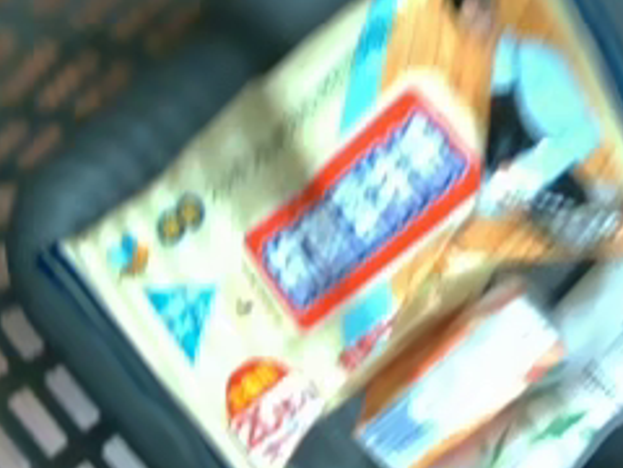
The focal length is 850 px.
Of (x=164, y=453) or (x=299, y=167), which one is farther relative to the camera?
(x=164, y=453)

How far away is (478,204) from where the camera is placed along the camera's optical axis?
27.4 centimetres

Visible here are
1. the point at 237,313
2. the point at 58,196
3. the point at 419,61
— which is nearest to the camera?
the point at 419,61

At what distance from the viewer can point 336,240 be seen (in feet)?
0.963

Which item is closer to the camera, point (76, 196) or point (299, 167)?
point (299, 167)

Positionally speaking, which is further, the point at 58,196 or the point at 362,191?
the point at 58,196

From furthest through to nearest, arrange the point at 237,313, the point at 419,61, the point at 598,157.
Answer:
the point at 237,313 > the point at 419,61 > the point at 598,157

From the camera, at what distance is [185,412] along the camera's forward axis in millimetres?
320

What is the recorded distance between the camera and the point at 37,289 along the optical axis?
346 millimetres

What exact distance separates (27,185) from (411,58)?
0.157 meters

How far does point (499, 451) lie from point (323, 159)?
116 mm

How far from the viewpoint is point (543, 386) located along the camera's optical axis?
28.3 cm

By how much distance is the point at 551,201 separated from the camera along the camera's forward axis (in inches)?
10.48

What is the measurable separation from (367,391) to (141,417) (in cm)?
11.2

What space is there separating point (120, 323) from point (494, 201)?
14.9 cm

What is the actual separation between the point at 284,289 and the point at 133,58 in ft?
0.326

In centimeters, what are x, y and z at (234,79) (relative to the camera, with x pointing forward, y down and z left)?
(32.9, -5.9, 2.9)

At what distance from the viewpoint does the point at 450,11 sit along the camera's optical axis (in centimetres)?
27.5

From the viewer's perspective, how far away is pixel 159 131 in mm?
338

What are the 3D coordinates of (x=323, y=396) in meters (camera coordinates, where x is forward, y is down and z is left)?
(0.292, 0.056, -0.005)

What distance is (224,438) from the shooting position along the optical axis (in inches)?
12.24

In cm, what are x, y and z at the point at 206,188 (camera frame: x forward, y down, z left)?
(31.1, -1.6, 3.8)

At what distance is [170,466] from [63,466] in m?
0.054
